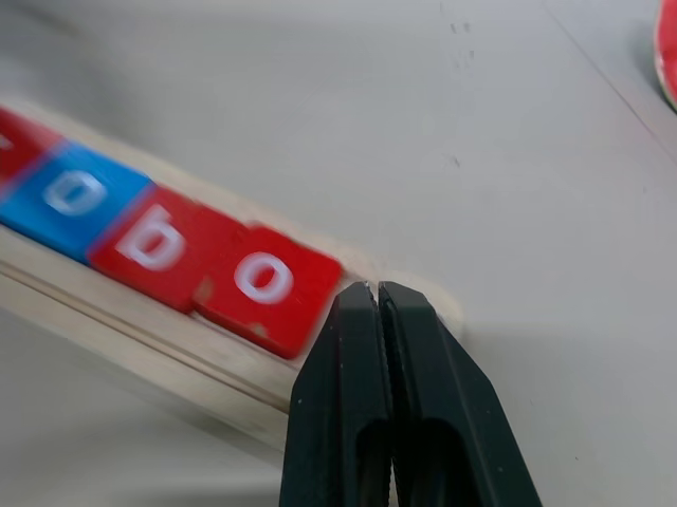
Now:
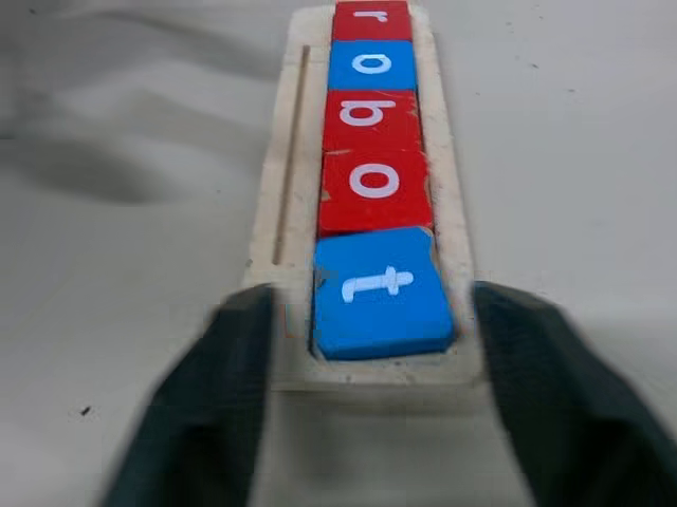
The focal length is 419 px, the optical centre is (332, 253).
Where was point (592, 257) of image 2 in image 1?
hidden
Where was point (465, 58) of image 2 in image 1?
[388, 148]
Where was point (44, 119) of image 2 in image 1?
out of view
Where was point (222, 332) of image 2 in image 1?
on the gripper
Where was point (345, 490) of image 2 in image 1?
out of view
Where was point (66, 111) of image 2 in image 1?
out of view
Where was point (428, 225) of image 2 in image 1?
moved
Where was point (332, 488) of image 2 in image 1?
out of view
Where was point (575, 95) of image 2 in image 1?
[487, 210]
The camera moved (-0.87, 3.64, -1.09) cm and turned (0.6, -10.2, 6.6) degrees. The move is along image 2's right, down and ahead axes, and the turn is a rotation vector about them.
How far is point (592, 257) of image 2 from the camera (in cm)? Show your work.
Same point in image 1: hidden, so can't triangulate
Estimated depth: about 11.4 cm
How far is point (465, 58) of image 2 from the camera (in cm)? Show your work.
Same point in image 1: (388, 148)
Lens distortion: small
Corrected for the turn = (388, 148) rotated by (-0.6, 10.2, -6.6) degrees = (453, 138)
Parallax in y = 138 - 58 = 80 px
Pixels from centre = 138 - 253 = -115 px
Depth = (focal length * move down - pixels from centre * move ahead) / parallax = (419 * 3.64 - (-115) * (-1.09)) / 80 = (1525.16 - 125.35) / 80 = 1399.81 / 80 = 17.5 cm
